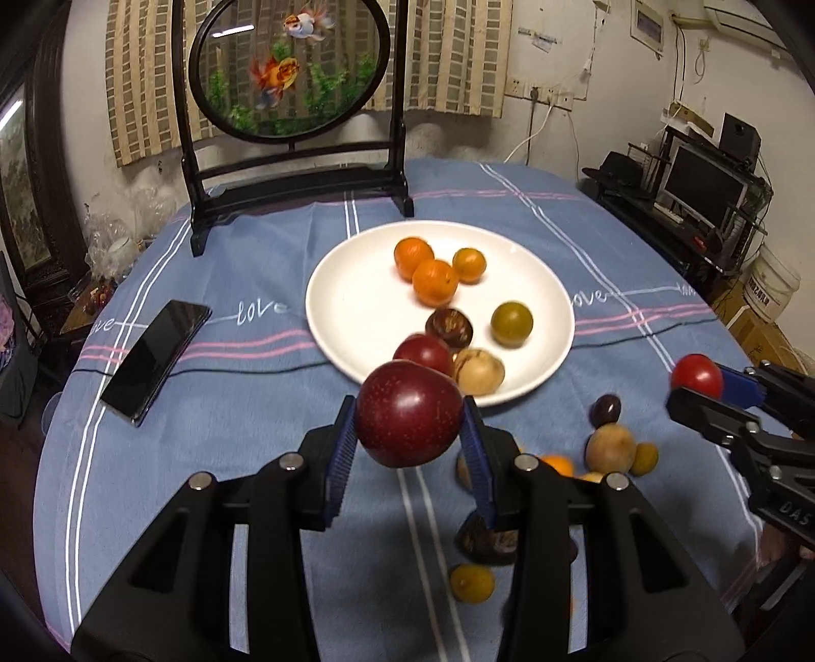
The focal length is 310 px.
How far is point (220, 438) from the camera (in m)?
0.200
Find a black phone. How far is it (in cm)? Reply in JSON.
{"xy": [156, 353], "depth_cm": 24.2}
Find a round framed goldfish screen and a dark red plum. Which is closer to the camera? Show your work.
Round framed goldfish screen: pixel (291, 66), depth ≈ 31.5 cm
Dark red plum: pixel (408, 414), depth ≈ 9.5 cm
Compare the depths: 9.5 < 31.5
Closer: dark red plum
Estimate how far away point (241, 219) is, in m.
0.445
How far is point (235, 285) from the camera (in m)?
0.326
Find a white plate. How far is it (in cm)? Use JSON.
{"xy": [357, 285], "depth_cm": 32.2}
